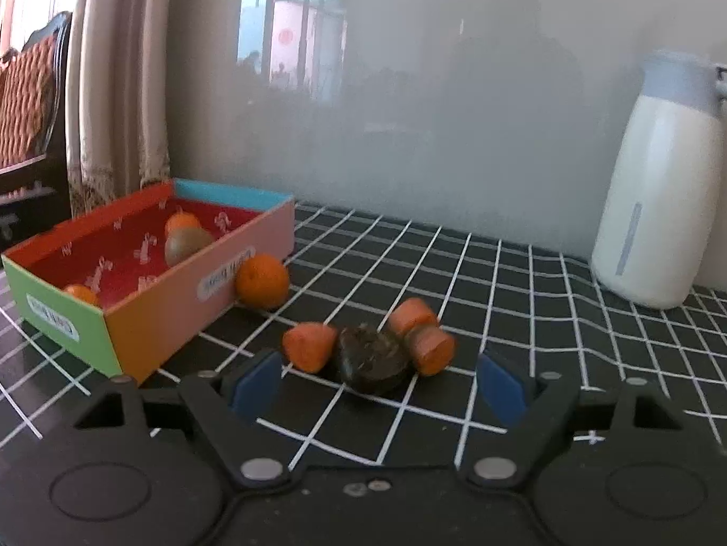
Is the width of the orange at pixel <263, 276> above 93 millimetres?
no
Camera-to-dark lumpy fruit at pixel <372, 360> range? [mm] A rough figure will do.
228 millimetres
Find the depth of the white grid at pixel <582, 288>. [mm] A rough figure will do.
381 millimetres
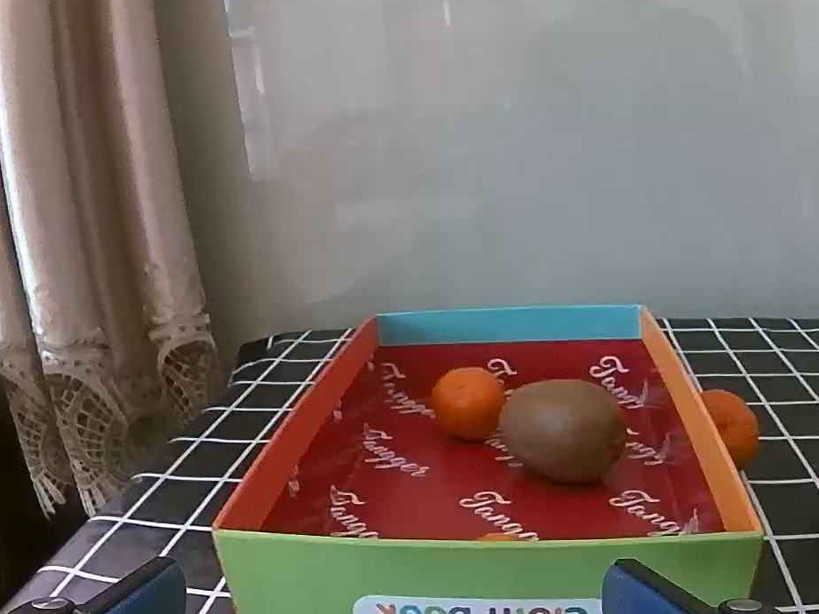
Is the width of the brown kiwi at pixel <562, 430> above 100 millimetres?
no
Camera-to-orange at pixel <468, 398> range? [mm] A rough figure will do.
349 millimetres
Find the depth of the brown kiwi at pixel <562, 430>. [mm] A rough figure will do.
293 millimetres
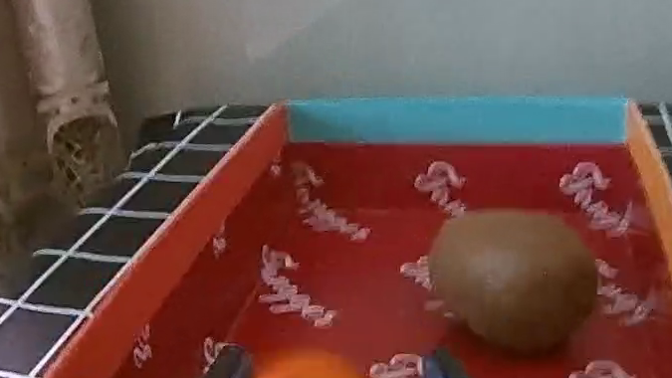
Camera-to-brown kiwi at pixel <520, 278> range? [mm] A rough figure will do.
241 millimetres
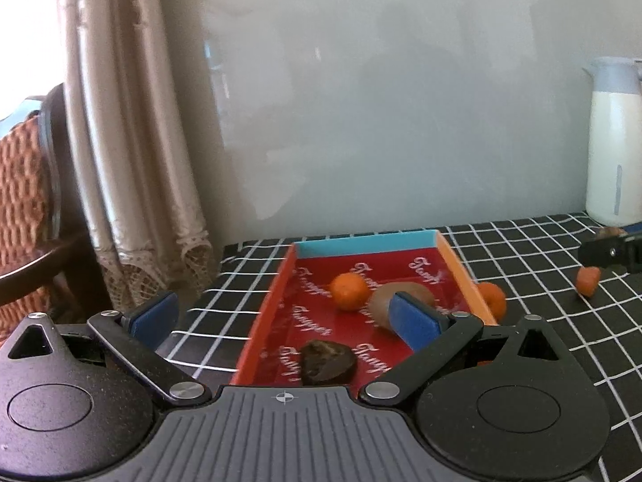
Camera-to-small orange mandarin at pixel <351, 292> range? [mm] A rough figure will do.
313 millimetres
